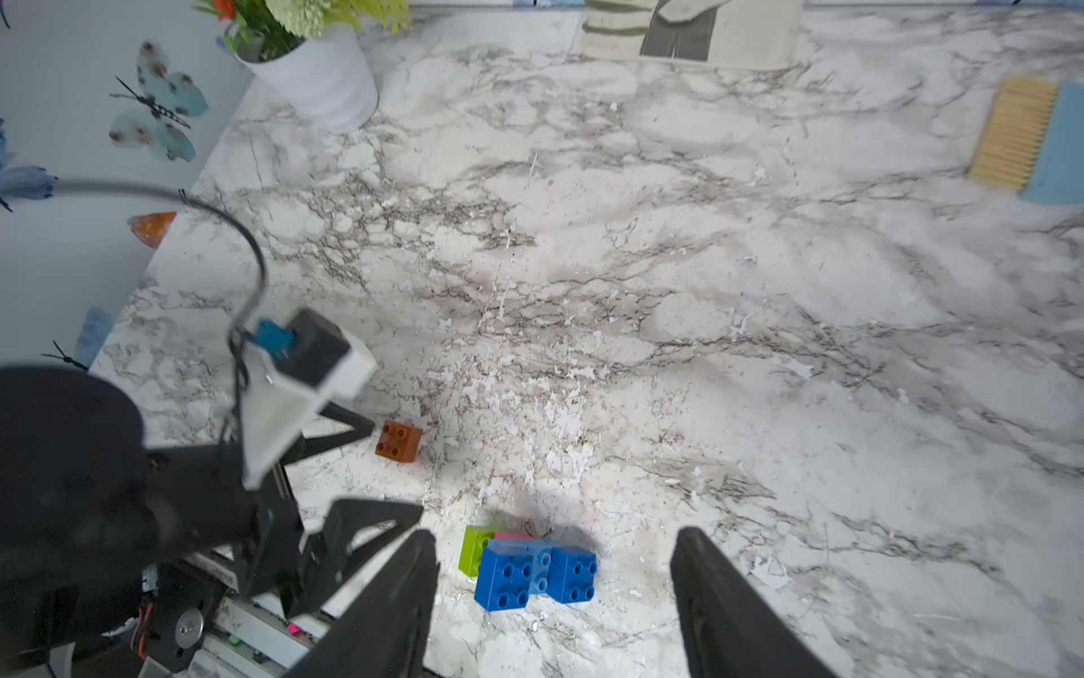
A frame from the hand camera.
- Can you tell me which is farther away, the orange brick at [401, 439] or the lime green studded plastic brick at [476, 535]?
- the orange brick
- What's the z-distance of the blue brick at [573, 566] from the camera? A rough figure will do.
- 29 centimeters
- Would the blue brick at [573, 566] make it through a 5.9 centimeters-wide passage?
- yes
